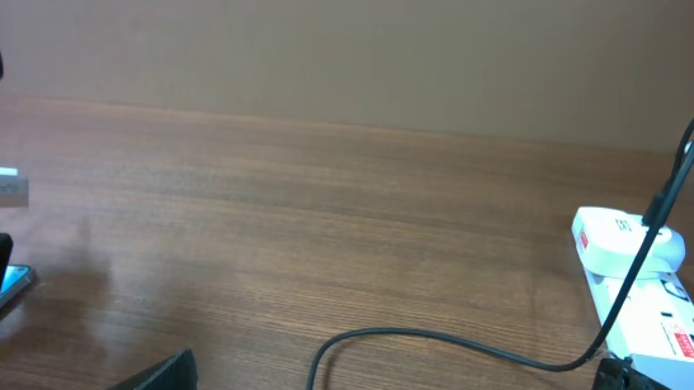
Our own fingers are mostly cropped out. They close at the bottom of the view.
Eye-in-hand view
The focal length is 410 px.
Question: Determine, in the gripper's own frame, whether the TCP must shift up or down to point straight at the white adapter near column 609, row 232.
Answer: The gripper should go down.

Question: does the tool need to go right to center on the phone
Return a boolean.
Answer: False

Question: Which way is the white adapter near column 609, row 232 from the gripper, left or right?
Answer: Right, I think.

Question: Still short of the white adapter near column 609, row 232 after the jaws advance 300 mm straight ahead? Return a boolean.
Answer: False

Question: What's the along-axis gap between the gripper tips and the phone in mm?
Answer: Something like 187 mm.

